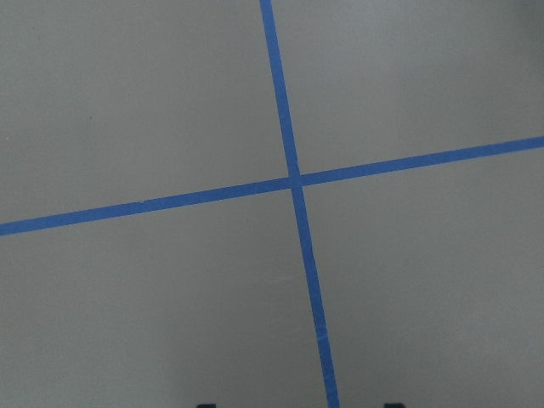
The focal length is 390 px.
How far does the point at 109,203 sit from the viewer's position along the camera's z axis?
338mm

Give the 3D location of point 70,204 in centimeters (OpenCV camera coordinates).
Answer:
(-17.1, -0.1, 33.6)

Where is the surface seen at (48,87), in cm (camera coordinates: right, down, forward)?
(-19.2, -10.2, 33.8)

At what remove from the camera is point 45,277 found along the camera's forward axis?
333 millimetres

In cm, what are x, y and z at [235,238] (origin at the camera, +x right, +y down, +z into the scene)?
(-3.1, 2.8, 34.4)

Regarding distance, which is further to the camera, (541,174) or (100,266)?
(541,174)

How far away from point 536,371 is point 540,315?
51 millimetres

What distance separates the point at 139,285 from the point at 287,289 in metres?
0.127

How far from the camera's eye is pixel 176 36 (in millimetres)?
346

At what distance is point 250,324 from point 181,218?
0.110m

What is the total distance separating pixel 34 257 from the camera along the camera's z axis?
333 millimetres

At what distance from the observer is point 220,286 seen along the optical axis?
1.121 ft

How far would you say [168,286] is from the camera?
33.9cm

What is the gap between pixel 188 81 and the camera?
0.345 meters

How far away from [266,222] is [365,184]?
95 mm

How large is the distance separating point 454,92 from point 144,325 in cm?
34.4

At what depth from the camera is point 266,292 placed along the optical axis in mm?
344

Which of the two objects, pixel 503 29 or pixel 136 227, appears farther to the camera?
pixel 503 29

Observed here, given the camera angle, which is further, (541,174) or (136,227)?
(541,174)

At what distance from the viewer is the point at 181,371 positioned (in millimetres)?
338

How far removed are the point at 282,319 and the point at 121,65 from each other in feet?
0.856
